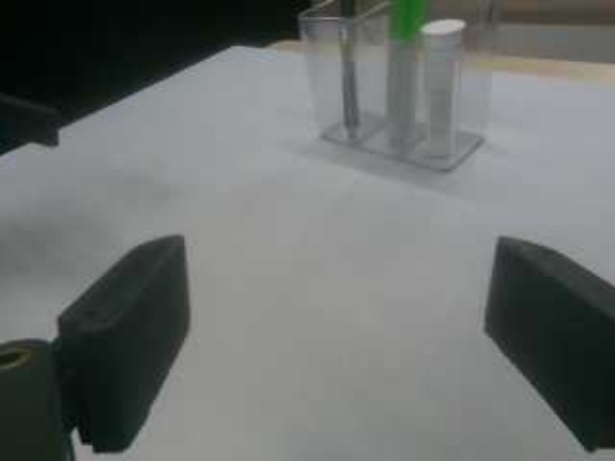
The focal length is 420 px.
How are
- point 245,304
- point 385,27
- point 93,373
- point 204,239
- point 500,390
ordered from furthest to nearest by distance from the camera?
point 385,27 > point 204,239 > point 245,304 > point 500,390 > point 93,373

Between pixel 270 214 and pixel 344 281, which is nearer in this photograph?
pixel 344 281

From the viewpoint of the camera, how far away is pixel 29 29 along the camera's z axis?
0.624 m

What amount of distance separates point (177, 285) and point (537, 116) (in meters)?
0.346

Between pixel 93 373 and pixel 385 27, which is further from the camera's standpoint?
pixel 385 27

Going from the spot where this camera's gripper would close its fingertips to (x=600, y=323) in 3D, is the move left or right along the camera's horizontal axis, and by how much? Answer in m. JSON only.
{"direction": "right", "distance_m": 0.040}

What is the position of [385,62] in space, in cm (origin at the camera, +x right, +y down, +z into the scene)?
(5.1, -11.1, 27.6)

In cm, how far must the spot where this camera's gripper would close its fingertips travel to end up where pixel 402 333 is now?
10.9

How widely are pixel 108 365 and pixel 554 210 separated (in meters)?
0.262

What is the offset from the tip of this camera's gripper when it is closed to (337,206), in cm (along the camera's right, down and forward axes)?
(1.4, -2.3, 17.9)

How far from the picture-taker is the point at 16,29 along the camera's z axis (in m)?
0.610

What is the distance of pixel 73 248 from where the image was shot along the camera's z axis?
0.305m

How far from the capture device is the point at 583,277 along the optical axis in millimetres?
76

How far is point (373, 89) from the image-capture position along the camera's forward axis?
0.296 metres

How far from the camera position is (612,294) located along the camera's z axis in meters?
0.071

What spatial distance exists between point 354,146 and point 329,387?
0.213 metres

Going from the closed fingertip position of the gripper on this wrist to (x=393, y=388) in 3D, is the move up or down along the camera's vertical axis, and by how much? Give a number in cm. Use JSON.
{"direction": "down", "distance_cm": 6.3}

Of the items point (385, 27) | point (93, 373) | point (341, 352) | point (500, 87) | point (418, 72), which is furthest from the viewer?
point (500, 87)

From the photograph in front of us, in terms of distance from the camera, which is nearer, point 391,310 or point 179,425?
point 179,425

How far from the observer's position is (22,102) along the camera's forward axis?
0.868ft

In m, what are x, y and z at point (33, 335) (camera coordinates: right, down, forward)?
(-0.163, 0.062, 0.244)

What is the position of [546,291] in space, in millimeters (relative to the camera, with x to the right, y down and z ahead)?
(44, 11, 78)

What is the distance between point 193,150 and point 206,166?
38 millimetres

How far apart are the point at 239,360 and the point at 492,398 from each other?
0.116 m

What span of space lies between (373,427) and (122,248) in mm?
213

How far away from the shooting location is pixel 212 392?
0.197 meters

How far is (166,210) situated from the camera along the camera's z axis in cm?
32.3
